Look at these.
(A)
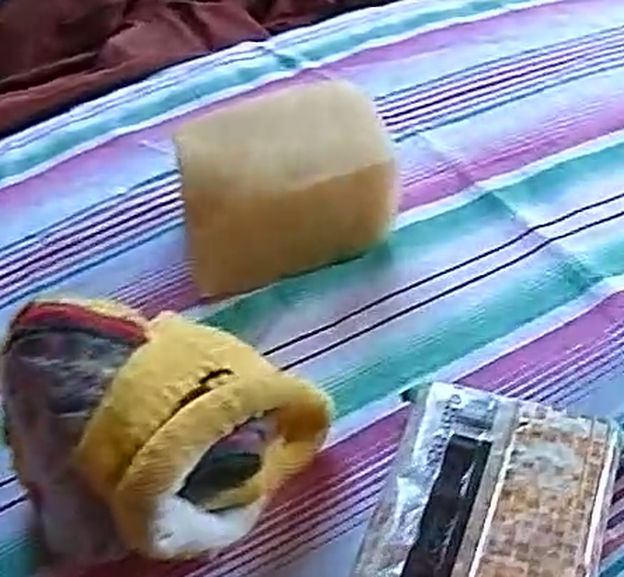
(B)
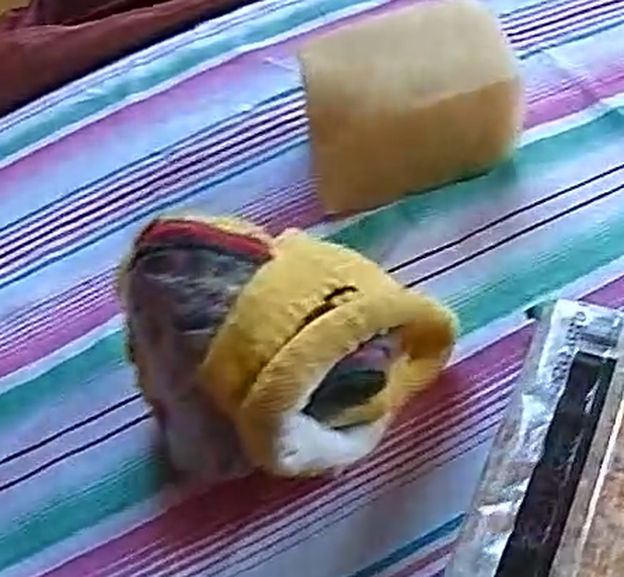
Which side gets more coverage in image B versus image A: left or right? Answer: Left
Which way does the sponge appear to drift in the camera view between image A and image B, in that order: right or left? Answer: Right
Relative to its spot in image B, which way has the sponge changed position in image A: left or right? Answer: Left
